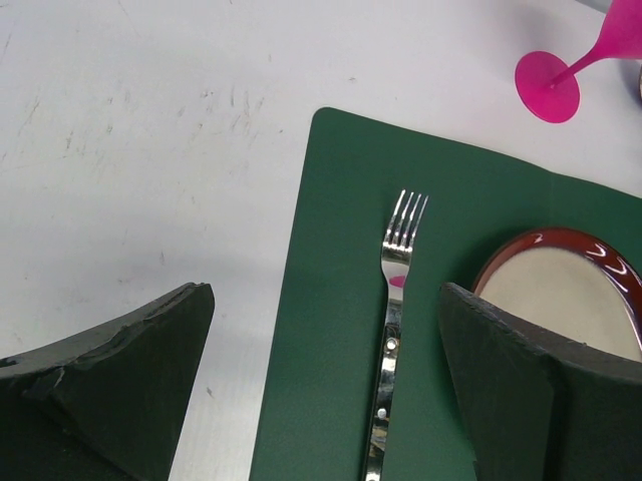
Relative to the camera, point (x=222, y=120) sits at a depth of 11 in.
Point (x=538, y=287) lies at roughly 12 in from the camera.
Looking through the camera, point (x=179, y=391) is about 5 in away.
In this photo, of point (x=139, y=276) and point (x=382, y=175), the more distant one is point (x=382, y=175).
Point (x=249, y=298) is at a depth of 10 in.
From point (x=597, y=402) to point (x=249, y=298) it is 9 in.
